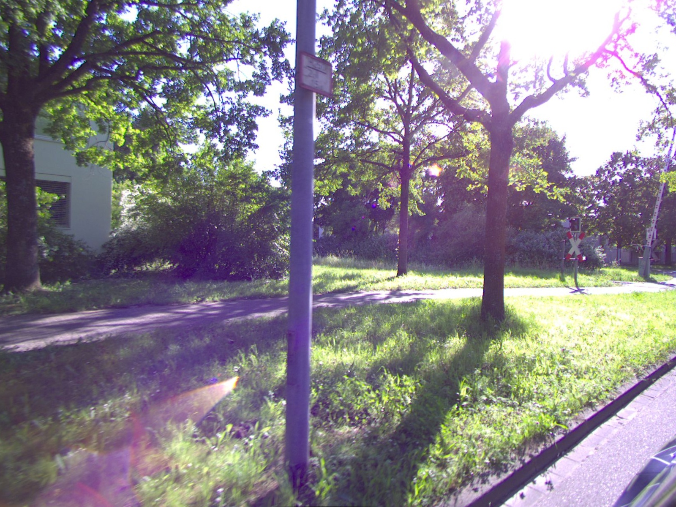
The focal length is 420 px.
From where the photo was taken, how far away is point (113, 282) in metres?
12.4

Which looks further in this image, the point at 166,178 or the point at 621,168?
the point at 621,168

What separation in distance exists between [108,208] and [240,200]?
5.95m

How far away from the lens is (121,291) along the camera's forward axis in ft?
32.7

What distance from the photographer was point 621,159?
48056mm

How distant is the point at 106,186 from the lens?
17234mm

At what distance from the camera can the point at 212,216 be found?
1537 cm

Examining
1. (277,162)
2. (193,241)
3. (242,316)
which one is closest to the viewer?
(242,316)

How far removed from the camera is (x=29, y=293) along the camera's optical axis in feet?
28.4

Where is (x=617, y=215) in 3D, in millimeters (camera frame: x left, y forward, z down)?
(-32755, 49969, -4336)

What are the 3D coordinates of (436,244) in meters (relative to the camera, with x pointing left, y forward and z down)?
(-9.20, 39.69, -0.83)

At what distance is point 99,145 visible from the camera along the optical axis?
1698 cm

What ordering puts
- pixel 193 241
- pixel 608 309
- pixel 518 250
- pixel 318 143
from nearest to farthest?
pixel 318 143
pixel 608 309
pixel 193 241
pixel 518 250

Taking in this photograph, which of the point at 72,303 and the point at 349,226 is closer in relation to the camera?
the point at 72,303

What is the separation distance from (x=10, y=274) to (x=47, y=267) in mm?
4389

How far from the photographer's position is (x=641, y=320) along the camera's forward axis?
25.8 ft

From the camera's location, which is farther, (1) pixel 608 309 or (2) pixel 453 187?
(2) pixel 453 187

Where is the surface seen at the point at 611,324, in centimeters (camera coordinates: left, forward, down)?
(-468, 732, 117)

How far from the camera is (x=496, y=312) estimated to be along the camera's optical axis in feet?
23.8

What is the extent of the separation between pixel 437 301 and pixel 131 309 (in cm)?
645

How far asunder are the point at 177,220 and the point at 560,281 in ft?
49.6

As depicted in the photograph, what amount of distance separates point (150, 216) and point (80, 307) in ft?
34.8

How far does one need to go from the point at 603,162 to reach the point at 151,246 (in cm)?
5041
